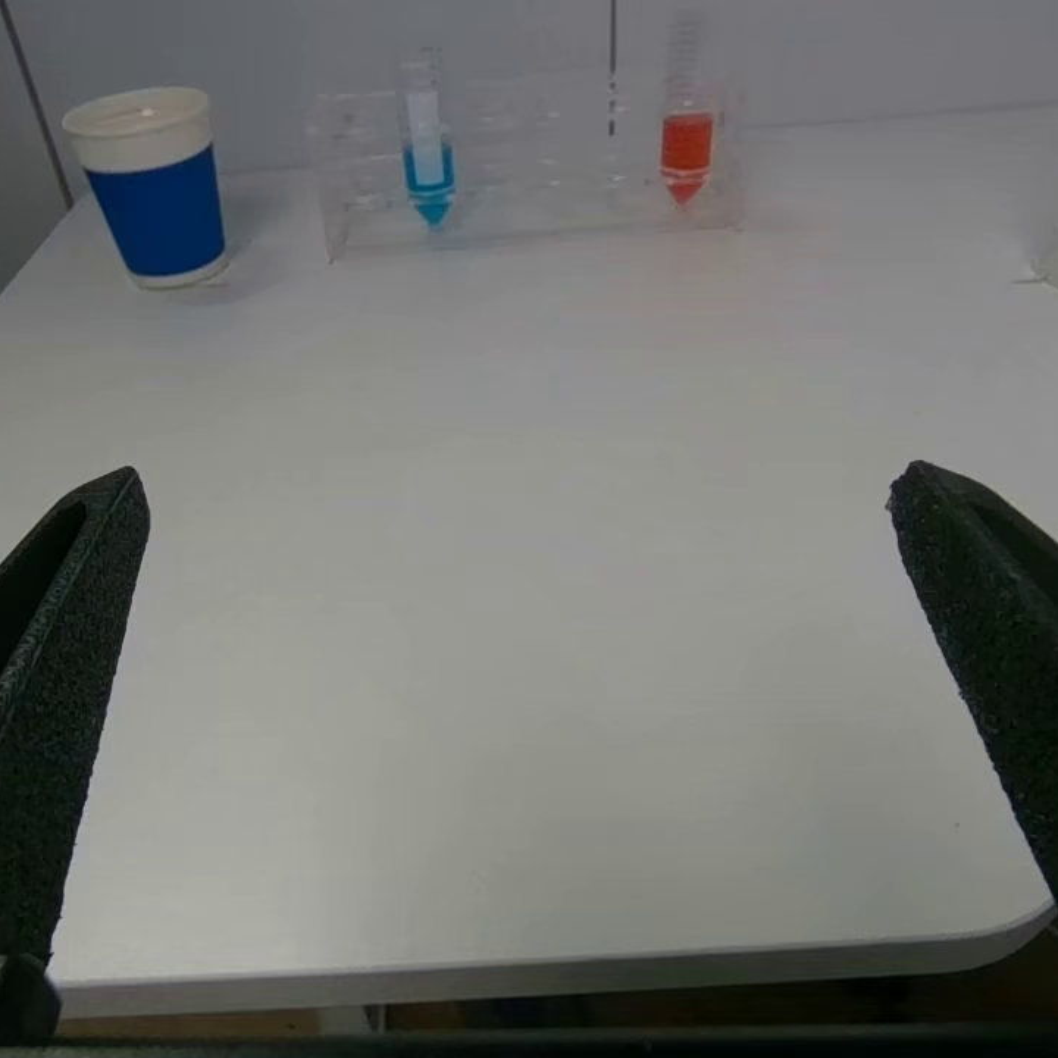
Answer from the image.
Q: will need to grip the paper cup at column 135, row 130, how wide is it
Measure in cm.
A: 6.4 cm.
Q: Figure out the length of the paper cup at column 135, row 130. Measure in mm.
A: 113 mm.
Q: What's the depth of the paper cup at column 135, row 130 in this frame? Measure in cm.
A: 48.2 cm.
